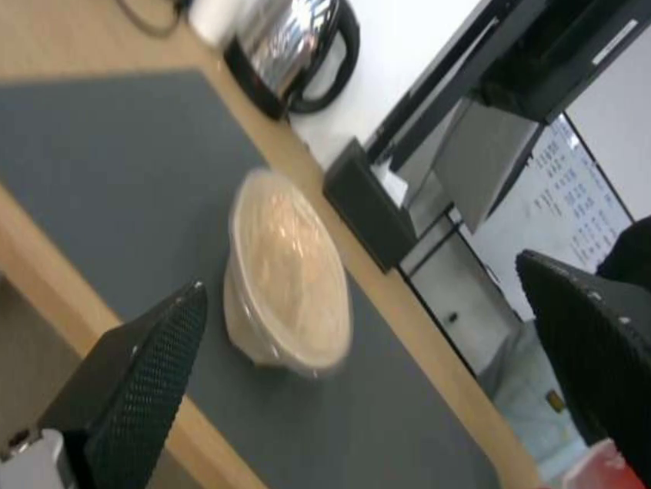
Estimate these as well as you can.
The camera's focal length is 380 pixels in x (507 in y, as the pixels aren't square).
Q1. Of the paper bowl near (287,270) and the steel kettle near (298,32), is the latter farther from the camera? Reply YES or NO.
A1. YES

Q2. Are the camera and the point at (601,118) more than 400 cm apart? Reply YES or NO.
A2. NO

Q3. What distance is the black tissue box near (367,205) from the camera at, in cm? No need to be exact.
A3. The camera is 77 cm from the black tissue box near (367,205).

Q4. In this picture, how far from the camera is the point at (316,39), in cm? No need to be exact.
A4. The camera is 69 cm from the point at (316,39).

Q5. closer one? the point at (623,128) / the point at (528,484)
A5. the point at (528,484)

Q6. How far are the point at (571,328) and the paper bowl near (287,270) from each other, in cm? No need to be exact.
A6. I get 34 cm.

